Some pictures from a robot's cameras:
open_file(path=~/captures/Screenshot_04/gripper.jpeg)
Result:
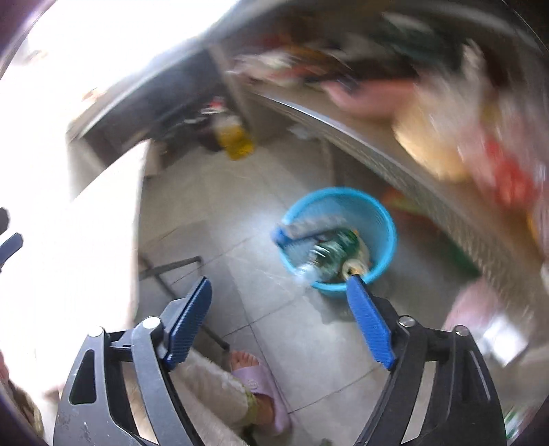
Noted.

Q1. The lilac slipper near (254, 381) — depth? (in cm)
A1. 43.3 cm

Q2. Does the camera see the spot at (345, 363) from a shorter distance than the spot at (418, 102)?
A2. no

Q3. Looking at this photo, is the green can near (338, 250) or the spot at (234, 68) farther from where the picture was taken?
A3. the spot at (234, 68)

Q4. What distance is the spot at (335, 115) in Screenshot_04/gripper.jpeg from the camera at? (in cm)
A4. 35.3 cm

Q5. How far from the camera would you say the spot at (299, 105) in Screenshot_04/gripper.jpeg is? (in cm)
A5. 43.1 cm

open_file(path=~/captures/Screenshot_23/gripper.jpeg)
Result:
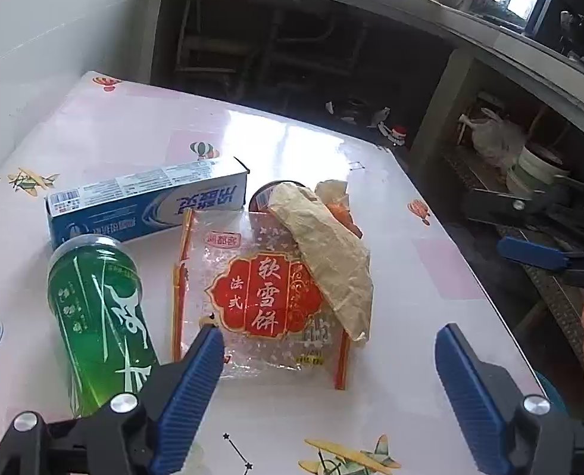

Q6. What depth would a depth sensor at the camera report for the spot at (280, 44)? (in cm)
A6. 124.2 cm

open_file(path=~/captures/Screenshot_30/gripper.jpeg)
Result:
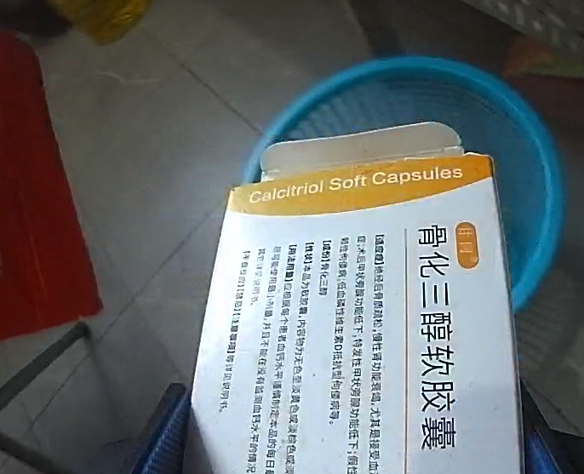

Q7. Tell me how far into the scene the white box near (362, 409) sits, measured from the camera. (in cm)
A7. 10.0 cm

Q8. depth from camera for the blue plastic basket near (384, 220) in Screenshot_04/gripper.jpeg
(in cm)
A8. 43.3 cm

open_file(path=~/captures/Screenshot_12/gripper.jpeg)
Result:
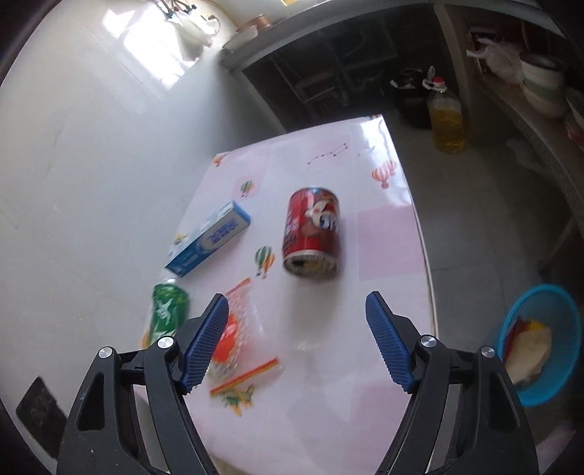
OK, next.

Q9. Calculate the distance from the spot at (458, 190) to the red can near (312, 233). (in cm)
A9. 72.8 cm

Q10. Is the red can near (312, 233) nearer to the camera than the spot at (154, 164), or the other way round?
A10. the red can near (312, 233)

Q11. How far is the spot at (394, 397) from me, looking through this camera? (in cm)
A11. 14.7 cm

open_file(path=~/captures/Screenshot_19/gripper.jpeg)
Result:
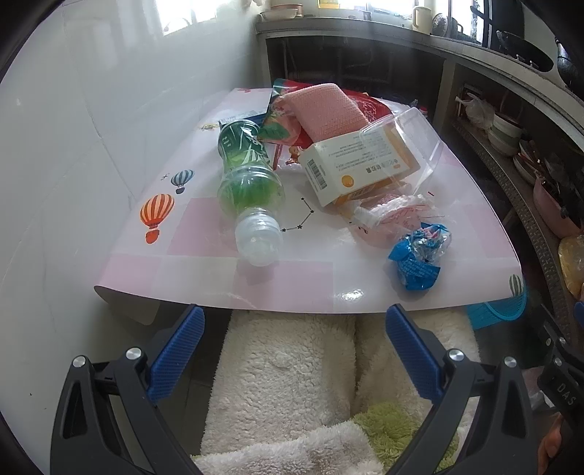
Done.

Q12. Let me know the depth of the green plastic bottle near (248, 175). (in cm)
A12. 18.8 cm

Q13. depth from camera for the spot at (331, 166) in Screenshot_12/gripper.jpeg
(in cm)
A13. 34.6 cm

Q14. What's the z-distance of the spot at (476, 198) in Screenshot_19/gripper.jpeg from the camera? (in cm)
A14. 24.3 cm

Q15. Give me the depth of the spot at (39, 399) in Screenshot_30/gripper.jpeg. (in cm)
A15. 73.7 cm

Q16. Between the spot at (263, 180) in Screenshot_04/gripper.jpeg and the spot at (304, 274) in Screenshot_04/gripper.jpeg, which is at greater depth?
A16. the spot at (263, 180) in Screenshot_04/gripper.jpeg

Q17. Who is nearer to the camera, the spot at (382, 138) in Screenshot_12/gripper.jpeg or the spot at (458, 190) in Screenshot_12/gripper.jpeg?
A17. the spot at (382, 138) in Screenshot_12/gripper.jpeg

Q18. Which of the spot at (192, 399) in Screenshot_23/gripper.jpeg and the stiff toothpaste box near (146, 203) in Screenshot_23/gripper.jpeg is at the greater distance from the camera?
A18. the stiff toothpaste box near (146, 203) in Screenshot_23/gripper.jpeg

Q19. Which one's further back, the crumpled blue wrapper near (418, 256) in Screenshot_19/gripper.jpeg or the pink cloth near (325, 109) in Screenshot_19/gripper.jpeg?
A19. the pink cloth

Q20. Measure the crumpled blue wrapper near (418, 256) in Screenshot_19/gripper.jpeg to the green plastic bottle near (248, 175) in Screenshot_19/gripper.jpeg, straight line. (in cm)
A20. 15.9 cm

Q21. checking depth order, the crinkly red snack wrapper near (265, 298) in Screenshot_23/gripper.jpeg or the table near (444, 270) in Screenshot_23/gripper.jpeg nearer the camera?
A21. the crinkly red snack wrapper

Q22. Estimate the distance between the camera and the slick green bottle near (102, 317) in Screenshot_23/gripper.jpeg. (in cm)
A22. 17.1 cm

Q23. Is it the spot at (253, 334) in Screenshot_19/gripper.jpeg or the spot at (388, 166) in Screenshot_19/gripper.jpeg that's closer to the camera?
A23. the spot at (253, 334) in Screenshot_19/gripper.jpeg

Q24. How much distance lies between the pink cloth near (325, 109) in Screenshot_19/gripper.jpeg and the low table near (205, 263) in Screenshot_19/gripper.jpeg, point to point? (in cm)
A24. 22.1 cm

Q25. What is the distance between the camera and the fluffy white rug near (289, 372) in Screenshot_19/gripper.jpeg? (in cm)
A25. 16.9 cm

